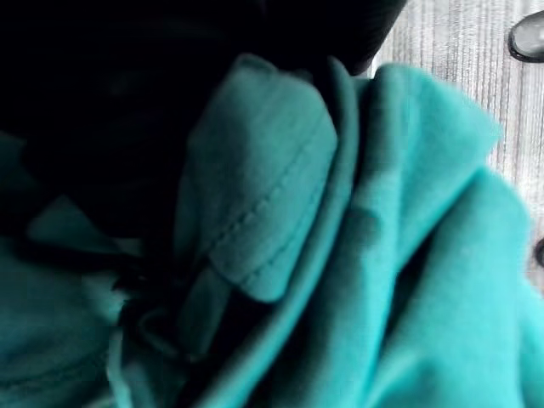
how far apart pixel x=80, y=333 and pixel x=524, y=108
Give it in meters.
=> 0.534 m
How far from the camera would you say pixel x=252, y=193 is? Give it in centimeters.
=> 4.9 cm
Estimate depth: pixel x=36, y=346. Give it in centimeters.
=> 7.0 cm
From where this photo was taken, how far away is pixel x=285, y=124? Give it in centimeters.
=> 5.0 cm
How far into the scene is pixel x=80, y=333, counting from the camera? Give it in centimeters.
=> 7.3 cm
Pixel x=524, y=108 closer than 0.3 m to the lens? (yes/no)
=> No
